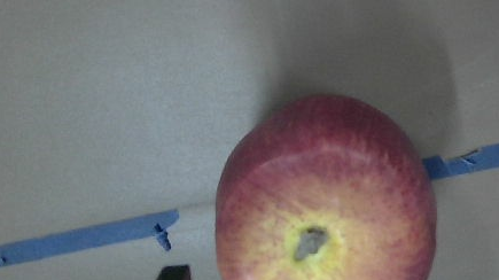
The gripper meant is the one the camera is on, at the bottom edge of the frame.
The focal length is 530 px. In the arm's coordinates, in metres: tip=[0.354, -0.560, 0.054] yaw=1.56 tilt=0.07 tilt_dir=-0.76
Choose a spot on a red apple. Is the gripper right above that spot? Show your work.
Red apple: at (327, 220)
Spot straight below the gripper: (350, 274)
Gap right in the image ≈ -0.006 m
Gap up in the image ≈ 0.020 m
Image right, in the arm's axes = (cos(yaw), sin(yaw)) = (cos(1.56), sin(1.56)) = (0.011, 1.000)
Image up, in the arm's axes = (-sin(yaw), cos(yaw)) = (-1.000, 0.011)
Move = gap right · image right + gap up · image up = -0.006 · (0.011, 1.000) + 0.020 · (-1.000, 0.011) = (-0.020, -0.006) m
Target = tip + move = (0.354, -0.560) + (-0.020, -0.006) = (0.334, -0.566) m
Length of the move = √((-0.020)² + (-0.006)²) = 0.021 m
Lined up (within 0.02 m)? 0.021 ≥ 0.02, so no
